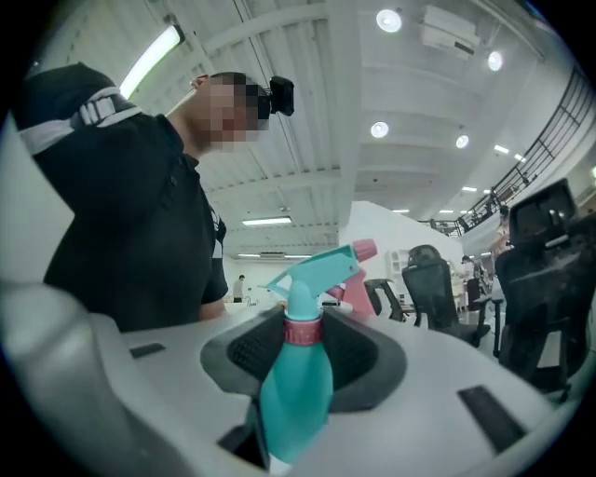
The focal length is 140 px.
Tell me the distance from the viewpoint to the spot at pixel column 410, row 173. [m] Roughly is fine. -> 4.0
How far into the scene is the spot at pixel column 347, row 198, counting from the camera? [m] Roughly is fine. -> 2.3
Pick the nearer of the spot at pixel column 279, row 134 and the pink collar located at column 303, row 331. -> pink collar located at column 303, row 331
